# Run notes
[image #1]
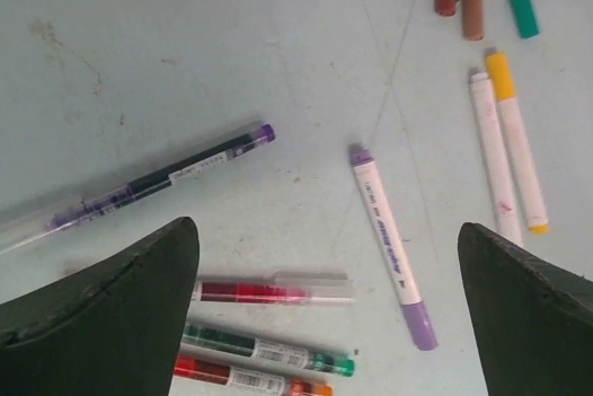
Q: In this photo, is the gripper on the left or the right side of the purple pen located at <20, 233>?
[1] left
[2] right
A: 2
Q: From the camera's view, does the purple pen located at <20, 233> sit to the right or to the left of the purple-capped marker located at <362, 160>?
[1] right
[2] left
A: 2
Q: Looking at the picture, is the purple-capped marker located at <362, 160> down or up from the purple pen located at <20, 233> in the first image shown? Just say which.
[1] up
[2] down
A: 1
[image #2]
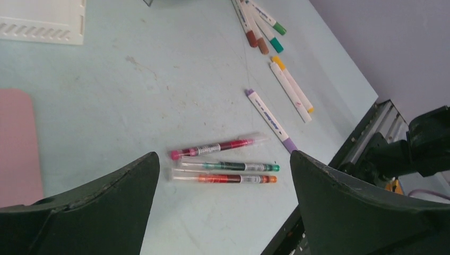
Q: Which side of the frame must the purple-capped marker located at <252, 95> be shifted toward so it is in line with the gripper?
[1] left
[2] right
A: 1
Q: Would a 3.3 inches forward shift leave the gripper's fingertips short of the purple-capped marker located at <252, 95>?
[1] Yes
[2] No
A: 1
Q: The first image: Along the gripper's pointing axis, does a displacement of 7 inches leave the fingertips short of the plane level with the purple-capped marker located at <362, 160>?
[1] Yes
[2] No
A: 2
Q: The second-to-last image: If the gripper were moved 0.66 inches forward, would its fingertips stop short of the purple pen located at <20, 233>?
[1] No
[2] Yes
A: 2
